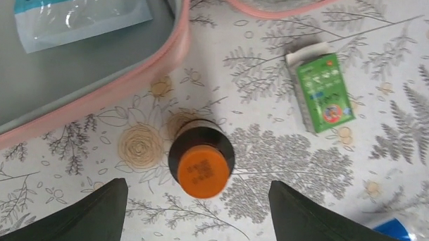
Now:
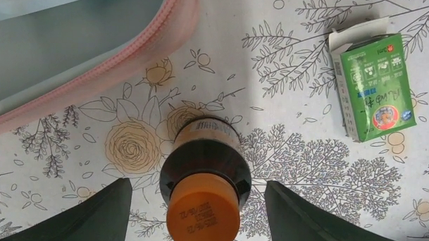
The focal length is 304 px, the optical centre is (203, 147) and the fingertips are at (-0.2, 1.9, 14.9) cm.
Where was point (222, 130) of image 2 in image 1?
[212, 126]
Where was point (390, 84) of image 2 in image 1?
[332, 89]
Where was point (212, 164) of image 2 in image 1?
[210, 141]
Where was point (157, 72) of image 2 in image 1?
[159, 87]
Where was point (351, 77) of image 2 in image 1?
[304, 85]
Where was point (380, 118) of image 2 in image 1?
[328, 114]
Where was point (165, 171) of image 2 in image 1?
[170, 157]
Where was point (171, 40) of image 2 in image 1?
[173, 60]
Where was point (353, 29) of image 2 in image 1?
[303, 51]
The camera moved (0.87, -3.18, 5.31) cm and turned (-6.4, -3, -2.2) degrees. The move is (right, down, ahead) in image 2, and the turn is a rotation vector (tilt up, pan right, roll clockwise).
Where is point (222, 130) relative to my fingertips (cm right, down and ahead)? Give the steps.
Match in image 1: (212, 126)
Lens distortion: small
With the camera's turn undone = (212, 126) rotated by (6.4, 3, 2.2) degrees = (230, 92)
Shift in y = 92 - 130 = -38 px
Pixels from centre = 92 - 147 = -55 px
Depth = (focal length * move down - pixels from centre * move ahead) / shift = (304 * (-3.18) - (-55) * 5.31) / (-38) = (-966.72 - (-292.05)) / (-38) = -674.67 / (-38) = 17.8 cm
Right of the camera = (x - centre x) * depth / focal length = (222 - 203) * 17.8 / 304 = 1.1 cm
Down from the camera = (y - centre y) * depth / focal length = (130 - 147) * 17.8 / 304 = -1.0 cm
Offset = (right, down, depth) - fingertips = (1.1, -1.0, 17.8) - (-0.2, 1.9, 14.9) = (1.3, -2.9, 2.9) cm
Between the fingers? no
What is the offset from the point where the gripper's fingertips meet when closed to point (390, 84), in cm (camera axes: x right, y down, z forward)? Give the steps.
Match in image 1: (332, 89)
Lens distortion: small
With the camera's turn undone = (332, 89) rotated by (6.4, 3, 2.2) degrees = (358, 57)
Shift in x = 358 - 390 = -32 px
Pixels from centre = 358 - 203 = 155 px
Depth = (focal length * move right - pixels from centre * move ahead) / shift = (304 * 0.87 - 155 * 5.31) / (-32) = (264.48 - 823.05) / (-32) = -558.57 / (-32) = 17.5 cm
Right of the camera: about 10.9 cm
Down from the camera: about -3.7 cm
Offset = (right, down, depth) - fingertips = (10.9, -3.7, 17.5) - (-0.2, 1.9, 14.9) = (11.1, -5.6, 2.6) cm
Between the fingers? no
